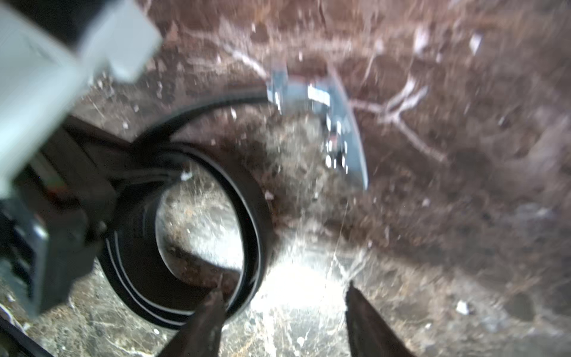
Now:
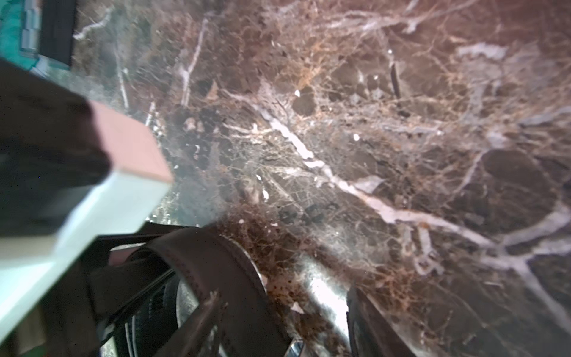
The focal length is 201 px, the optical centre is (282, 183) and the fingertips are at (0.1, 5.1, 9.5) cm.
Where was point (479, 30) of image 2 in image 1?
out of view
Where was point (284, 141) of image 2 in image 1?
[246, 69]
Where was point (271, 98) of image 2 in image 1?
[231, 34]
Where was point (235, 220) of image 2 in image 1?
[208, 143]
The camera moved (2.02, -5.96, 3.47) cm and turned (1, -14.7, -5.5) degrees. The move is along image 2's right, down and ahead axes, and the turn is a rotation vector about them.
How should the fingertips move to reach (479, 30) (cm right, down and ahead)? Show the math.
In image 1: out of view, so can't triangulate
Depth ≈ 8.6 cm
Right of the camera ≈ 8.4 cm
Down from the camera ≈ -6.1 cm
From the fingertips = (right, down, depth) - fingertips = (8.4, -6.1, 8.6) - (0.1, 5.1, 9.5) = (8.3, -11.2, -0.9) cm
Between the fingers? no
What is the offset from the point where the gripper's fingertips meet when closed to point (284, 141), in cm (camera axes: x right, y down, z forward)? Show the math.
In image 1: (246, 69)
Lens distortion: small
With the camera's turn undone = (246, 69) rotated by (-1, 14.7, 5.5) degrees = (309, 74)
Parallax in y = 74 - 141 = -67 px
Pixels from centre = 74 - 183 = -109 px
Depth = (focal length * move down - pixels from centre * move ahead) / parallax = (201 * (-5.96) - (-109) * 3.47) / (-67) = (-1197.96 - (-378.23)) / (-67) = -819.73 / (-67) = 12.2 cm
Right of the camera ≈ 0.1 cm
Down from the camera ≈ -2.4 cm
From the fingertips = (right, down, depth) - fingertips = (0.1, -2.4, 12.2) - (0.1, 5.1, 9.5) = (0.0, -7.5, 2.7) cm
Between the fingers? no
